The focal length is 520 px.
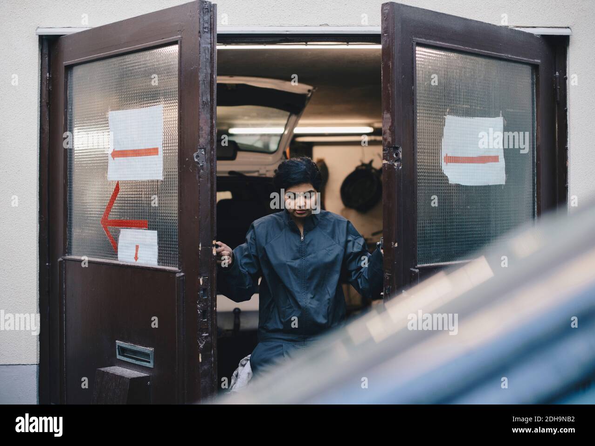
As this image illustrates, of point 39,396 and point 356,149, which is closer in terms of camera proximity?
point 39,396

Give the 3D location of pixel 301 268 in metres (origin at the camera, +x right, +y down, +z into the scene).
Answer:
(0.03, 0.26, 3.03)

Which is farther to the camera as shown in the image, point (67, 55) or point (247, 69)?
point (247, 69)

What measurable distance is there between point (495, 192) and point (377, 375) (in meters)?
2.41

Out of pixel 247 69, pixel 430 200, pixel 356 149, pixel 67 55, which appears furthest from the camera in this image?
pixel 356 149

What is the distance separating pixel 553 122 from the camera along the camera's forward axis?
132 inches

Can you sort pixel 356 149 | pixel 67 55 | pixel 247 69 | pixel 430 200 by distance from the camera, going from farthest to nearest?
pixel 356 149 → pixel 247 69 → pixel 67 55 → pixel 430 200

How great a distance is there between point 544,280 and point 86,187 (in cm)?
284

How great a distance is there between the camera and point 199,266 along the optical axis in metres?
2.46

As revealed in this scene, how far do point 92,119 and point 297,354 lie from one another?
1.80 meters

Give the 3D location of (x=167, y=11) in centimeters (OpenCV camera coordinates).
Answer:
(-65, -105, 260)

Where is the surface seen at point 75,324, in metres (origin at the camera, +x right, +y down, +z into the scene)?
(-1.31, 0.60, 3.07)

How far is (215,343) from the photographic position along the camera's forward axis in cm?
252

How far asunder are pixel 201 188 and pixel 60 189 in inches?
50.7

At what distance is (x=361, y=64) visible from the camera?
4948 millimetres

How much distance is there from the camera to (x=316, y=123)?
25.8 feet

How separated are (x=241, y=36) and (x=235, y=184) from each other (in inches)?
82.8

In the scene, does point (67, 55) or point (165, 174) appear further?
point (67, 55)

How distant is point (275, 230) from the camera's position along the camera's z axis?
10.3 feet

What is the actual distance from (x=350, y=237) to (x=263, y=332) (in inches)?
30.4

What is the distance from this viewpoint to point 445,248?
8.95 feet

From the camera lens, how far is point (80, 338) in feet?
9.98

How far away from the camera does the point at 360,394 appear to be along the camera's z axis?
0.83 m
